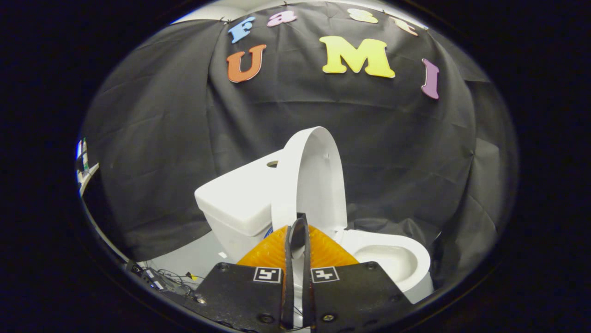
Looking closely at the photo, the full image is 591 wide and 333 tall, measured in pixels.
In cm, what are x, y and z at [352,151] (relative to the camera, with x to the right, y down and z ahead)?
(31.9, -12.5, 86.4)

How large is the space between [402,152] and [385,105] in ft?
1.103

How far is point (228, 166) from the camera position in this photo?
1127 millimetres

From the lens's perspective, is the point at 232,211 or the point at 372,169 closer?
the point at 232,211

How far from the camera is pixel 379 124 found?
727 millimetres

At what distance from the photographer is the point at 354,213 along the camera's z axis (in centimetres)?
106.7

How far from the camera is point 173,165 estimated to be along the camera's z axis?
0.742m

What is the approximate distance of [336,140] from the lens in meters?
0.869

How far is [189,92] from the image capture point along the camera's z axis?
657mm

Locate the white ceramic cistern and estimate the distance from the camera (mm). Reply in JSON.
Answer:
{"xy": [235, 199], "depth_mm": 201}

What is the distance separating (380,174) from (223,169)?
1.185 m

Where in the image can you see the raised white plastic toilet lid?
(314, 175)

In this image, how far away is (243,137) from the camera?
1.015 meters

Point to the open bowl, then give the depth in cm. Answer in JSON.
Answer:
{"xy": [392, 259], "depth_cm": 38.6}

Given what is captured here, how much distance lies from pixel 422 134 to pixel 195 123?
1498 millimetres

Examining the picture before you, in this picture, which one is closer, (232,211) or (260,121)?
(232,211)

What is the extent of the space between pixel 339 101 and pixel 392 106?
1.034 feet

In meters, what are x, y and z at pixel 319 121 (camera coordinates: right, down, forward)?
(0.119, -0.323, 0.846)

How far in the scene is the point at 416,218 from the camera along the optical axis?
82.3cm
